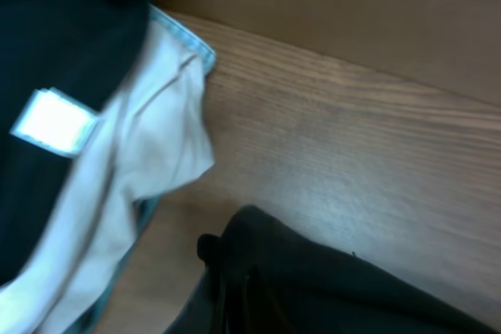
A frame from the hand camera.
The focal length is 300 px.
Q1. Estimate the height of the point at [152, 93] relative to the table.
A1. Approximately 0.082 m.

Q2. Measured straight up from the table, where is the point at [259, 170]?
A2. Approximately 0.000 m.

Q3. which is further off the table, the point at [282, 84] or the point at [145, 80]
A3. The point at [145, 80].

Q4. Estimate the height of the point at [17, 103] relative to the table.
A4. Approximately 0.127 m.

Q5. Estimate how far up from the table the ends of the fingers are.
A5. Approximately 0.171 m.

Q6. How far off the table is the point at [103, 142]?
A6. Approximately 0.094 m.

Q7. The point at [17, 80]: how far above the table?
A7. Approximately 0.129 m.

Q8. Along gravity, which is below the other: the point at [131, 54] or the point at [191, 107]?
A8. The point at [191, 107].

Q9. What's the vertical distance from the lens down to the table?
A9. Approximately 0.270 m.

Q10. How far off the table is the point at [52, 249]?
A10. Approximately 0.094 m.

